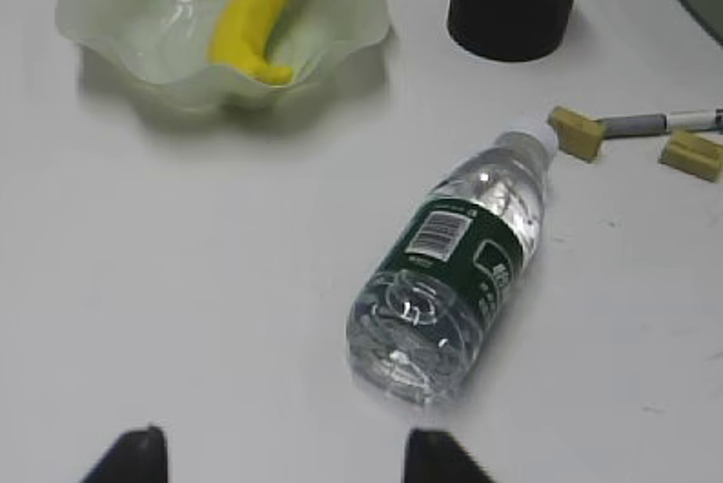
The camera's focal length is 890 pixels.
Question: Given the tan rectangular eraser at [580, 135], is the bottle at [434, 296] left or right of it in the image?
1. right
2. left
Answer: 2. left

Question: The dark green label at [454, 241] doesn't move. Which way, right or left, does the tan rectangular eraser at [580, 135] need to travel in the image to reach it?
1. right
2. left
Answer: 2. left

Question: Is the bottle at [434, 296] wider than 10cm in width?
1. Yes
2. No
Answer: 2. No

Question: Looking at the frame, which way is the bottle at [434, 296] from the tan rectangular eraser at [580, 135], up or down?
1. down
2. up
Answer: 1. down

